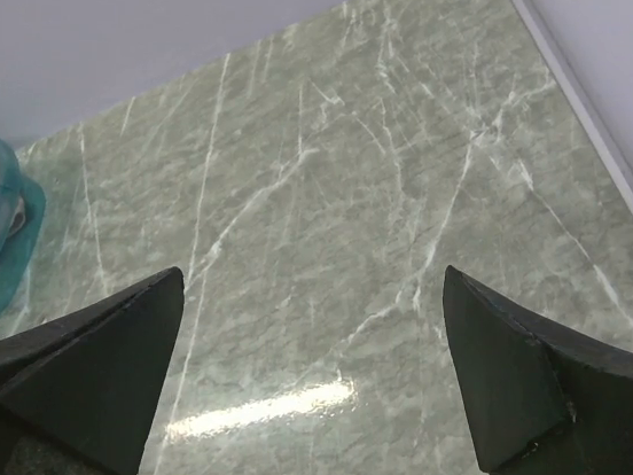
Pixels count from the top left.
[request] Could you check which is nearer to the camera, point (448, 213) or point (43, 72)?
Options: point (448, 213) | point (43, 72)
[reply] point (448, 213)
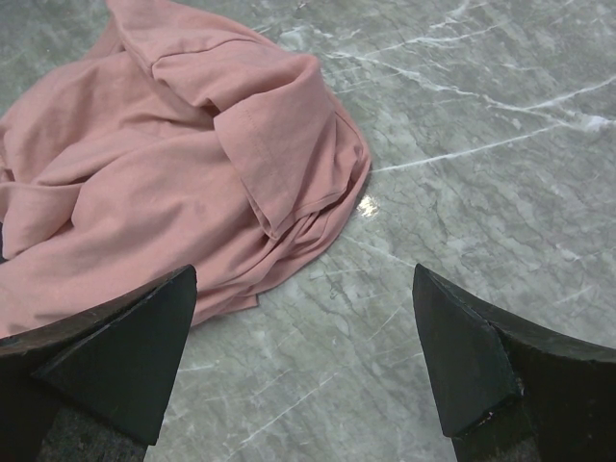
[request] Could you check which is nearer to the camera, point (95, 372) or point (421, 351)?
Options: point (95, 372) | point (421, 351)
[reply] point (95, 372)
